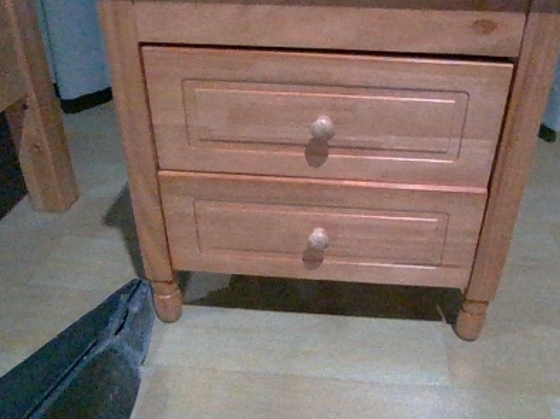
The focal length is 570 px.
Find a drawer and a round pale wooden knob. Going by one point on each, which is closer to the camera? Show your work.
Drawer: pixel (294, 114), depth ≈ 57.8 cm
Round pale wooden knob: pixel (317, 240), depth ≈ 64.8 cm
Depths: 57.8 < 64.8
Closer to the camera: drawer
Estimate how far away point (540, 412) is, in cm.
65.1
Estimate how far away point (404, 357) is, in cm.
72.2
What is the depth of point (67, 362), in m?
0.08
